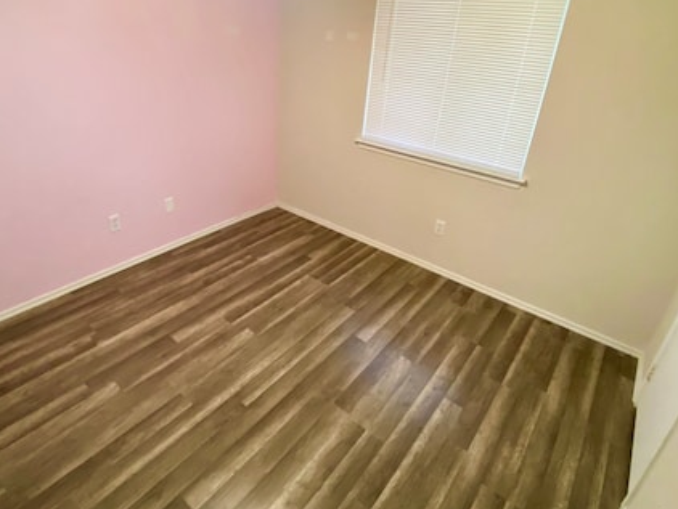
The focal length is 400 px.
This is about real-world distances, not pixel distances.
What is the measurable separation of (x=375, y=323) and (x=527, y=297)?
1.06 metres

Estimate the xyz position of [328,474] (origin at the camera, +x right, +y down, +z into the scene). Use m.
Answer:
(-0.05, 0.87, 1.76)

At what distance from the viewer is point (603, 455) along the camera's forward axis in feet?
6.48

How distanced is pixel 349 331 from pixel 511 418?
92 cm

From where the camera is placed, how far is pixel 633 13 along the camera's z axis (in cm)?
189

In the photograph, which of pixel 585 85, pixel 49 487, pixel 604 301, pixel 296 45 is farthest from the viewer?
pixel 296 45

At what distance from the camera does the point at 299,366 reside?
7.27 feet

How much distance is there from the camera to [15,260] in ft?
7.32

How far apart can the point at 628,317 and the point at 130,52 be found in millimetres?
3341

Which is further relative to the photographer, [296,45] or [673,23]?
[296,45]

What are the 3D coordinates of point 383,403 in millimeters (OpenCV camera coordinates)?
(207, 702, 2084)

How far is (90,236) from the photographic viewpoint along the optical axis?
2.55 m

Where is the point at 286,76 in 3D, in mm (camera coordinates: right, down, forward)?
(-445, -1519, 3222)

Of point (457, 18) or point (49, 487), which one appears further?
point (457, 18)

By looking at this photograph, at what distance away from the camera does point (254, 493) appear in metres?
1.66

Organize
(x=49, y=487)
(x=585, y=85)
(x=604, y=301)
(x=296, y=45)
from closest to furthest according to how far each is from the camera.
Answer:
(x=49, y=487), (x=585, y=85), (x=604, y=301), (x=296, y=45)

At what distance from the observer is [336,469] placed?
5.84ft

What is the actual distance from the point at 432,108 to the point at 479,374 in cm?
169

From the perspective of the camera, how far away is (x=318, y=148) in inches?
131

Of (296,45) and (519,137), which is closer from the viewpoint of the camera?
(519,137)

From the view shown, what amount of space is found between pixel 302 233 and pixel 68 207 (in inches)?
68.1

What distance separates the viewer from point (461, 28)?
2372 millimetres

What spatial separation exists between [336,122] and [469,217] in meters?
1.26
